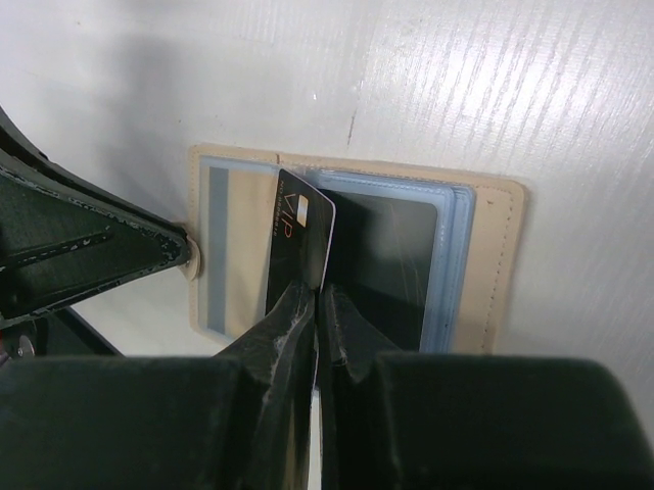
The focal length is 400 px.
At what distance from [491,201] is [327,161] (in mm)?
67

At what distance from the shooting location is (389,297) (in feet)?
0.495

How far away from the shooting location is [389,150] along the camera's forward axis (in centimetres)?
15.0

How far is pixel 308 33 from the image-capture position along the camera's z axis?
0.163 meters

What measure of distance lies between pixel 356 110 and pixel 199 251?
0.113 metres

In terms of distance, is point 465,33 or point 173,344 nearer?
point 465,33

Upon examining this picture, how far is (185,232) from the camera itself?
21.7 centimetres

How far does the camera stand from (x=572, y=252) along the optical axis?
12.1cm

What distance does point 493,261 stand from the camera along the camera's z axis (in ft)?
0.435

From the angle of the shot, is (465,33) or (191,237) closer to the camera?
(465,33)

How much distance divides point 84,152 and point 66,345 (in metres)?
0.166

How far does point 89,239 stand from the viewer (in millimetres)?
180

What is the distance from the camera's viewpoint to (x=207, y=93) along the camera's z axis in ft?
0.655

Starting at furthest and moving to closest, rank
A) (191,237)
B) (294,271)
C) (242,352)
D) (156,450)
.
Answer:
1. (191,237)
2. (294,271)
3. (242,352)
4. (156,450)

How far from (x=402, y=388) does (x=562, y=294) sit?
0.367 ft

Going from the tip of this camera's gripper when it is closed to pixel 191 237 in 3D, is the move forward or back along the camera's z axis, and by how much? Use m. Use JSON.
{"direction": "forward", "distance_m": 0.067}

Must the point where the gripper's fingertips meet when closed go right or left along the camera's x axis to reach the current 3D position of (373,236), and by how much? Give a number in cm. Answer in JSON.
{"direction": "right", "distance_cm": 2.1}

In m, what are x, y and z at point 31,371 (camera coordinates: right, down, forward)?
(-0.025, 0.011, 0.033)

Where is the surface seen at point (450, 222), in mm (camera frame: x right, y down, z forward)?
(43, -7, 136)

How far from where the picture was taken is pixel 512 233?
12.7cm

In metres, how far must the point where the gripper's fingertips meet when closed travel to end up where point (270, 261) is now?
0.040

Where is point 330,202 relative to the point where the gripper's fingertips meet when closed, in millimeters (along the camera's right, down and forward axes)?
(5, -33, -4)

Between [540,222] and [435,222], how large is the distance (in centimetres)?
3.2

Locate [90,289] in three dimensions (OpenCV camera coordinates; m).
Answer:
(-0.106, 0.021, 0.180)

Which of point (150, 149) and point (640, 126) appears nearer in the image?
point (640, 126)

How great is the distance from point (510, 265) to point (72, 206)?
179 millimetres

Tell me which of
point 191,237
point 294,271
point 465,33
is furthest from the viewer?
point 191,237
